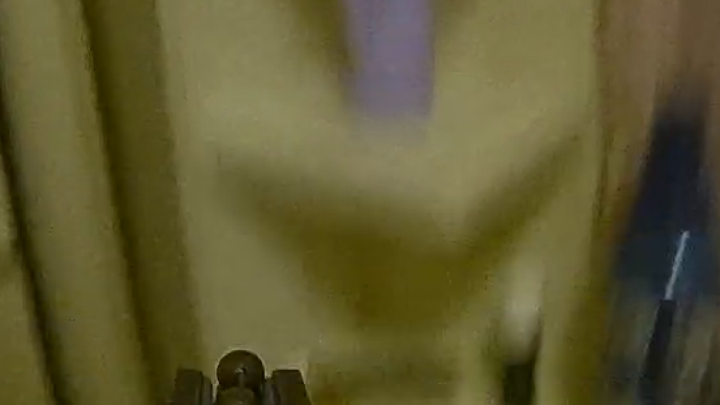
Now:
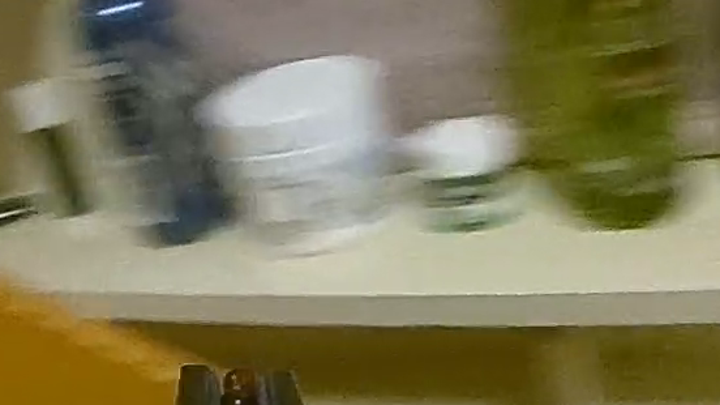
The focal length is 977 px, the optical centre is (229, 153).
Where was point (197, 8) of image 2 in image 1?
out of view
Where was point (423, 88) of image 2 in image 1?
out of view
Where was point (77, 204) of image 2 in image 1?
out of view
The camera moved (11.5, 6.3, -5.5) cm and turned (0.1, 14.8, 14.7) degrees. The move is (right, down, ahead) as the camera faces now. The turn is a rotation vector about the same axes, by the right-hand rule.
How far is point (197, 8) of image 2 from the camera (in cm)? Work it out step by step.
In image 1: out of view, so can't triangulate
Depth by eye ≈ 39.4 cm
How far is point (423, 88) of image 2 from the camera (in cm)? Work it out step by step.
In image 1: out of view, so can't triangulate
Depth by eye ≈ 37.4 cm
